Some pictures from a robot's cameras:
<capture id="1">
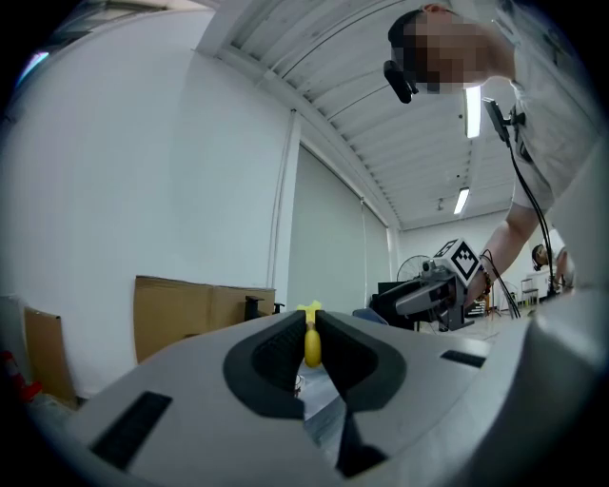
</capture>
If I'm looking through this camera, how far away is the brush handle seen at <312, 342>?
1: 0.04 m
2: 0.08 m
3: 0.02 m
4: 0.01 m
2
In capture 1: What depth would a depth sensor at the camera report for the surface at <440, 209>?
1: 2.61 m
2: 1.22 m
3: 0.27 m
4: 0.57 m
1
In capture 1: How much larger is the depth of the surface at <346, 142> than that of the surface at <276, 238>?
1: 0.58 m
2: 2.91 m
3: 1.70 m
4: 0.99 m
4
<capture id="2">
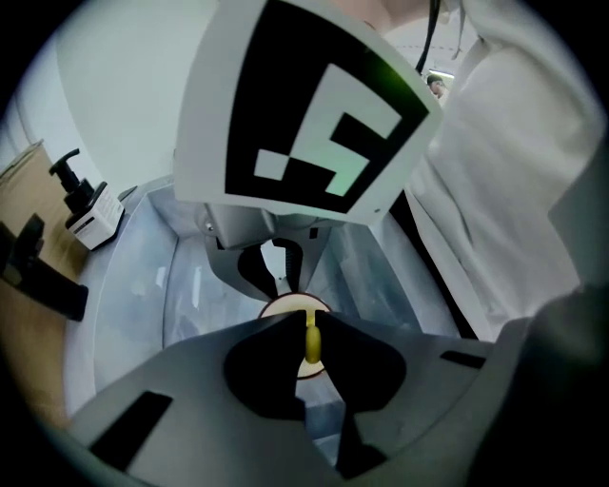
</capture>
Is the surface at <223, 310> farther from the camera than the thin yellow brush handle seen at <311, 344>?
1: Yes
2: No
1
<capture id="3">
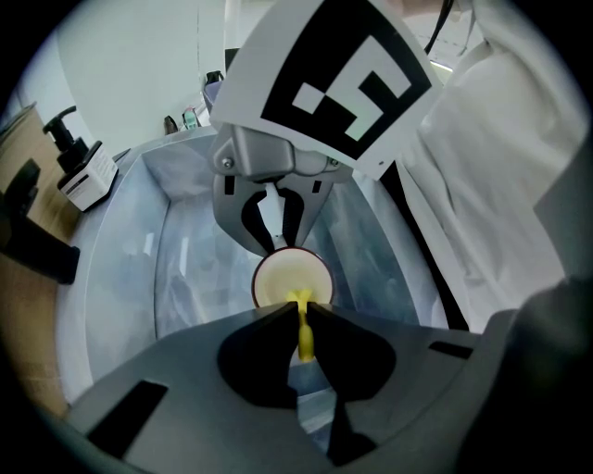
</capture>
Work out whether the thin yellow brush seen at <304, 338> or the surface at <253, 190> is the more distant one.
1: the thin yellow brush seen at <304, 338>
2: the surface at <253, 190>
2
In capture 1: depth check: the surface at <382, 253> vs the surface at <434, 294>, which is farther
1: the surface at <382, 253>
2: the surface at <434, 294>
1
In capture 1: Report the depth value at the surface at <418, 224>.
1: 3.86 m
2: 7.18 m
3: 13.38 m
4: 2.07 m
1
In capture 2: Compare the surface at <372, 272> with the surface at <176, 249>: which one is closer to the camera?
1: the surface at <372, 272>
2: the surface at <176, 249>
1
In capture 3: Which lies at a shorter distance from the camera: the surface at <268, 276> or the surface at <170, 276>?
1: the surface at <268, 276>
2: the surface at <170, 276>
1
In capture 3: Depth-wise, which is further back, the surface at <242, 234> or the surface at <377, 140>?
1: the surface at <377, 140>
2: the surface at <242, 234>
2
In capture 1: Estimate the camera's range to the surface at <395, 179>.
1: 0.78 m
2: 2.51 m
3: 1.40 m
2
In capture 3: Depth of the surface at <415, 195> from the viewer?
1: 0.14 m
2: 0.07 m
1
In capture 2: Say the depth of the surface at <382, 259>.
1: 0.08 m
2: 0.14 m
2
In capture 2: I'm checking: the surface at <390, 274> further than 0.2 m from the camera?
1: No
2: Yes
1
